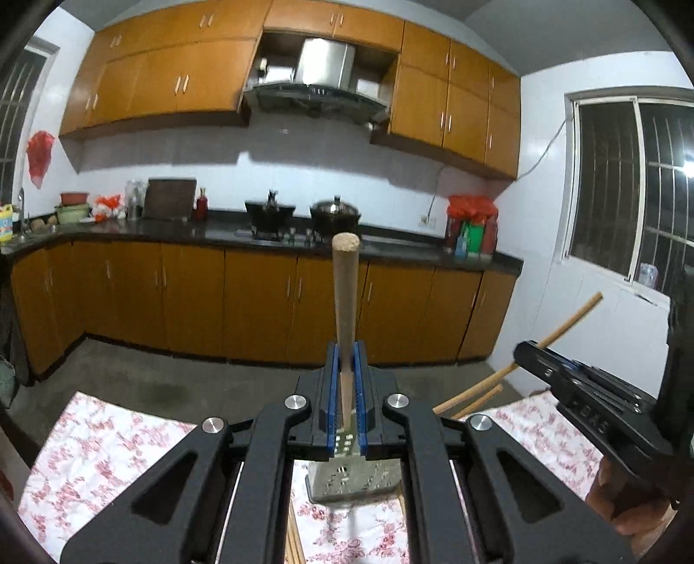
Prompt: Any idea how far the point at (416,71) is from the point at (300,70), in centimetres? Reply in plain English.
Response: As the crow flies, the point at (416,71) to the point at (300,70) is 75.7 centimetres.

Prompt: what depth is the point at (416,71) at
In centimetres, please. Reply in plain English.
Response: From where the picture was taken, the point at (416,71) is about 132.5 centimetres away.

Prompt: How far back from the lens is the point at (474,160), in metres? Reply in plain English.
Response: The distance from the camera to the point at (474,160) is 1.599 metres.

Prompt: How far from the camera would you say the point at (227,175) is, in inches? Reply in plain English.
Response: From where the picture was taken, the point at (227,175) is about 64.9 inches away.

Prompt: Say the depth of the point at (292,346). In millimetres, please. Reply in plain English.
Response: Relative to the camera, the point at (292,346) sits at a depth of 1509 millimetres.

